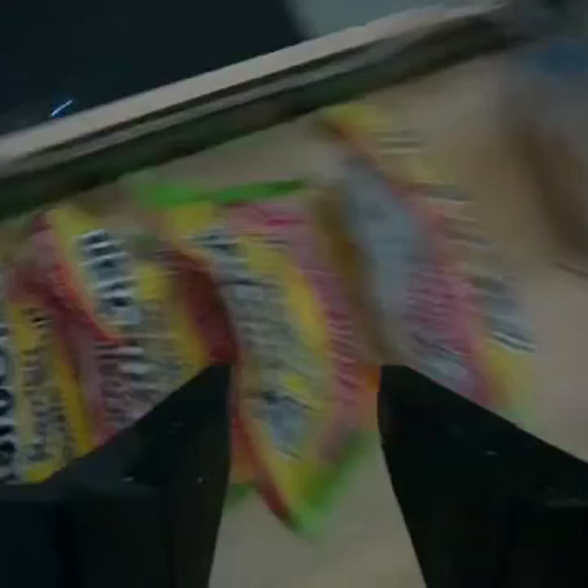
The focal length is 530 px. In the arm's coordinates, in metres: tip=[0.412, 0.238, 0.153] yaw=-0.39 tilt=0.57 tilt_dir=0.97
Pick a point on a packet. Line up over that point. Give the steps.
Packet: pixel (5, 427)
Where the gripper would land: (270, 398)
Error right in the picture ≈ -0.076 m
Error up in the picture ≈ -0.009 m
Picture right, in the arm's axes = (cos(yaw), sin(yaw)) = (cos(-0.39), sin(-0.39)) = (0.925, -0.380)
Picture up, in the arm's axes = (-sin(yaw), cos(yaw)) = (0.380, 0.925)
Move = error right × picture right + error up × picture up = -0.076 × (0.925, -0.380) + (-0.009) × (0.380, 0.925) = (-0.074, 0.021) m
New position = tip + move = (0.412, 0.238) + (-0.074, 0.021) = (0.338, 0.259) m
Length of the move = √((-0.074)² + 0.021²) = 0.077 m
Lined up before the move (within 0.02 m)? 0.077 ≥ 0.02, so no
